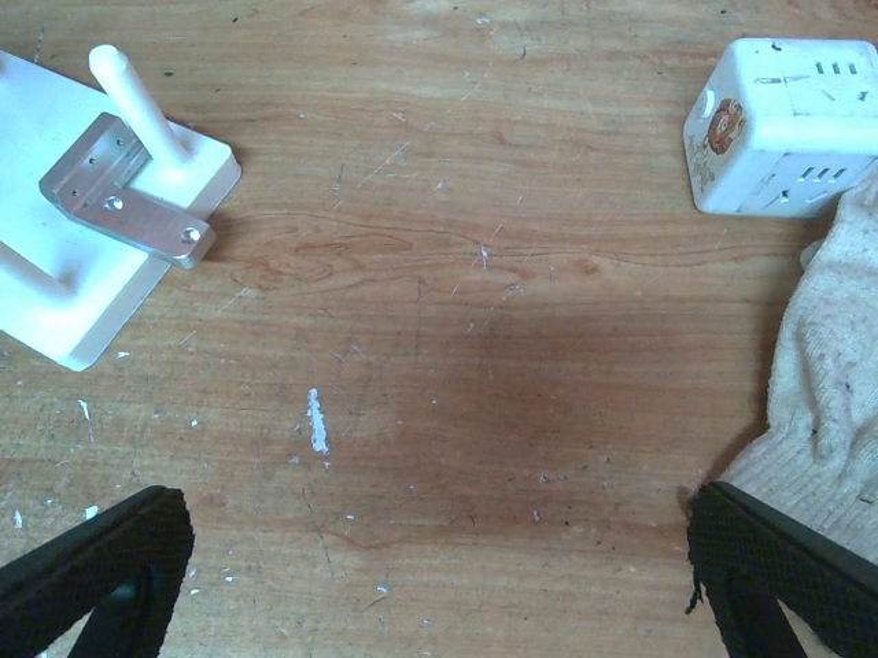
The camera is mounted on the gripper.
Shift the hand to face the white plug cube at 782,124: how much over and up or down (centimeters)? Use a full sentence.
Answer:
Aligning the claw with the white plug cube at 782,124 in the end effector's frame takes 12.9 centimeters right and 5.1 centimeters up.
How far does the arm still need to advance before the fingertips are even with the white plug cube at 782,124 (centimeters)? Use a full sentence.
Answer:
The white plug cube at 782,124 lies ahead of the gripper tips, along the gripper axis, by 14.6 centimeters.
